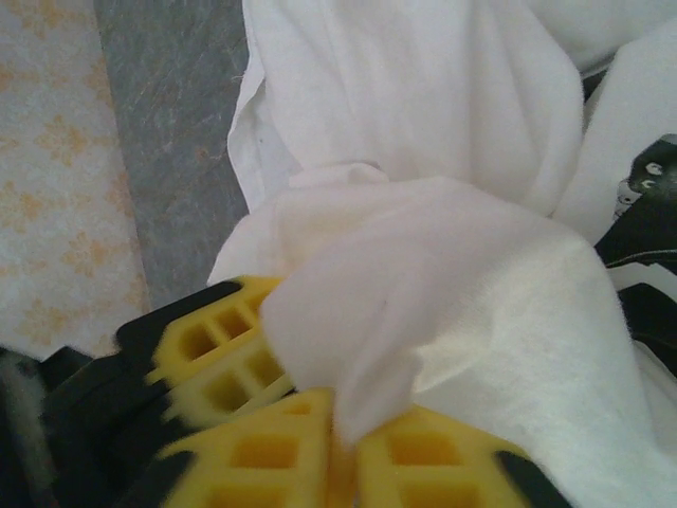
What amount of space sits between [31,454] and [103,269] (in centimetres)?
51.5

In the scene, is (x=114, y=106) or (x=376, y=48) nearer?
(x=376, y=48)

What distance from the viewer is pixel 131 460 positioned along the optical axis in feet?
0.31

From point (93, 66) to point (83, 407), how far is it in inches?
21.74

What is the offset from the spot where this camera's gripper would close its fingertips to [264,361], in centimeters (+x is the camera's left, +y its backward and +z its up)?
(2.1, -1.8, 0.5)

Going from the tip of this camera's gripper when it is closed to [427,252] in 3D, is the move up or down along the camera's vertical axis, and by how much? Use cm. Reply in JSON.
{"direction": "up", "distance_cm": 3.5}

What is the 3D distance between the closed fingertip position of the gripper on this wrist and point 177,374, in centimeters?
4.3

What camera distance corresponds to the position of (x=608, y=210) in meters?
0.11

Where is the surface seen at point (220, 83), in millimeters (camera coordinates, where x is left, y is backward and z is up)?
(93, -313, 127)

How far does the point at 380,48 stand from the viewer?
11.6 cm

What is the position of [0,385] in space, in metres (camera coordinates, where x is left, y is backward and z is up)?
(0.087, -0.105, -0.034)

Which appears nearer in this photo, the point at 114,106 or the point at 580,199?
the point at 580,199

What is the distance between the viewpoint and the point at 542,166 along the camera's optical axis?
0.12m

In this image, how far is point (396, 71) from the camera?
4.55 inches

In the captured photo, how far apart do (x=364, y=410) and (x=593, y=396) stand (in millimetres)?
49

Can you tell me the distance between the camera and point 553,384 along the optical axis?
0.08m

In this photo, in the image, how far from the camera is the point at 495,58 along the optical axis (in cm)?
11.5

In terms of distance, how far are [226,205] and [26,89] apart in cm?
32.4

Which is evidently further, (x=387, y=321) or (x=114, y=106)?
(x=114, y=106)

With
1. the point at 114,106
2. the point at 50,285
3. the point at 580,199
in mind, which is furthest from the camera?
the point at 50,285

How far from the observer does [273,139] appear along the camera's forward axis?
28.4cm

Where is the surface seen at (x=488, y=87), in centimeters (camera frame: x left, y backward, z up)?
(-4.1, -11.7, 4.6)

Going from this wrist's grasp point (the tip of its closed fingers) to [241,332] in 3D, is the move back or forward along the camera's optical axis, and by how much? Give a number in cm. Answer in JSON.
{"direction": "forward", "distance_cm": 2.9}

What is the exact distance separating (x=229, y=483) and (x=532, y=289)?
0.07m

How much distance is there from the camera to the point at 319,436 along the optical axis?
0.07m

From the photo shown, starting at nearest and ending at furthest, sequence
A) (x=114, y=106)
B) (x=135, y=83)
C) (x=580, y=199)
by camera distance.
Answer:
(x=580, y=199) → (x=135, y=83) → (x=114, y=106)

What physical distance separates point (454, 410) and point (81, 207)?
0.57m
